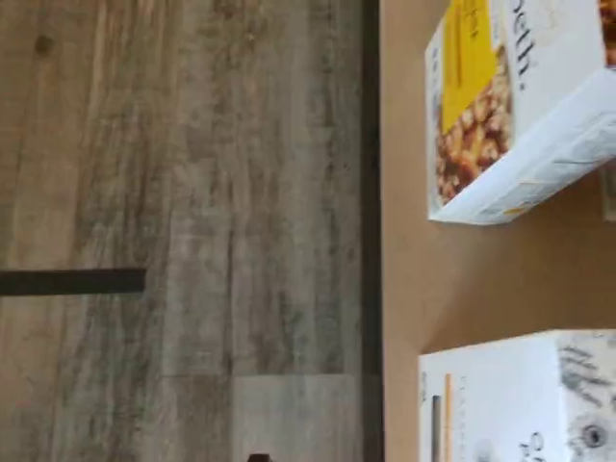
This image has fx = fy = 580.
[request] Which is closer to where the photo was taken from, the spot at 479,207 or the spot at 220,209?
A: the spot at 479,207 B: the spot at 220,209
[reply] A: the spot at 479,207
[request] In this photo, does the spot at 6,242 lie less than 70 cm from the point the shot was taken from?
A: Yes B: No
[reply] A: Yes
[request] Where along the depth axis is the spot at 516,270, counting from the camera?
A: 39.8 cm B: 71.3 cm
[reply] A: 39.8 cm
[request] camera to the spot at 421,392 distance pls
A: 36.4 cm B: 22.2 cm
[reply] A: 36.4 cm
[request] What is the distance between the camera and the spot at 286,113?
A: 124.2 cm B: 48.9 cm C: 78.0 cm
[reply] B: 48.9 cm
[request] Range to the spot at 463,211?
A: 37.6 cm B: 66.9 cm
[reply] A: 37.6 cm
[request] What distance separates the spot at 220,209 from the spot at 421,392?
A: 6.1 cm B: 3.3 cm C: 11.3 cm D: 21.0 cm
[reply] D: 21.0 cm
